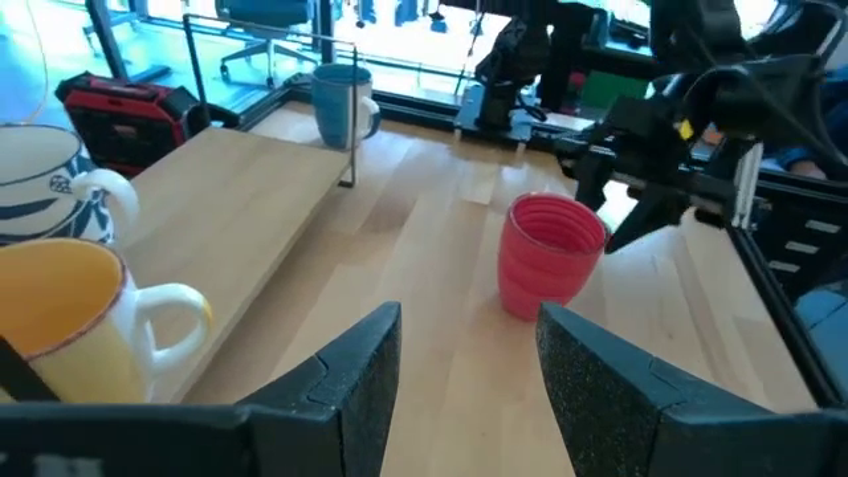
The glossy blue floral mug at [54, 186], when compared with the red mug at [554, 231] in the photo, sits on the left.
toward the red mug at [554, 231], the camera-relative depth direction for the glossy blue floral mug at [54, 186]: farther
